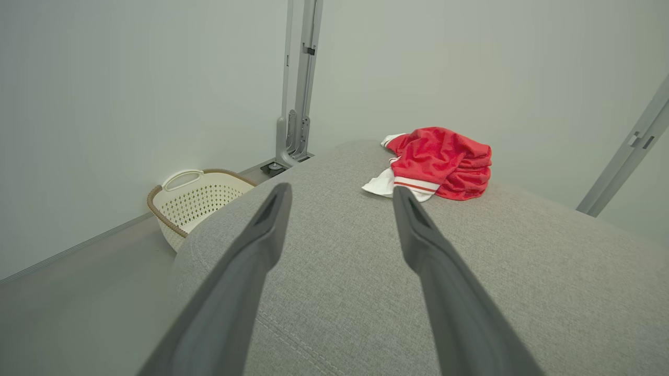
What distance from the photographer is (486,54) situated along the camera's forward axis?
674 mm

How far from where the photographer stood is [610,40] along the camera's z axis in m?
0.546

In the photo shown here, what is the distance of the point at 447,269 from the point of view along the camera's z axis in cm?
6.7

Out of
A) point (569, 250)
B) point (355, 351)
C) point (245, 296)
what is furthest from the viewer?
point (569, 250)

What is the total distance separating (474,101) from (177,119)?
2.616ft

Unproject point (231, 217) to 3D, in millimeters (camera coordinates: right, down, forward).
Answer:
(-126, 46, 313)

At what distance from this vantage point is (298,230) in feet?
0.974

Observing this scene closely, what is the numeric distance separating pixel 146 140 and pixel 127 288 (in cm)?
32.3

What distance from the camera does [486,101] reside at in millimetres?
712

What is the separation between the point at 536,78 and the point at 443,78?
229 millimetres

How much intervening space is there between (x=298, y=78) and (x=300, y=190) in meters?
0.687

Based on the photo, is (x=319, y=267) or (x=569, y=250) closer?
(x=319, y=267)

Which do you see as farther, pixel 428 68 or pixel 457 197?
pixel 428 68

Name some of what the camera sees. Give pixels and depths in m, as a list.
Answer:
- cream perforated laundry basket (196,201): 0.713 m

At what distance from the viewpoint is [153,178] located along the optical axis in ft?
2.042

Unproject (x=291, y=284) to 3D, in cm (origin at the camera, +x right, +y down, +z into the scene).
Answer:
(-4.2, 10.1, 24.6)

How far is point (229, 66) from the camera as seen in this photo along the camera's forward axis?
67.3 centimetres

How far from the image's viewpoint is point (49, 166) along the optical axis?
445mm
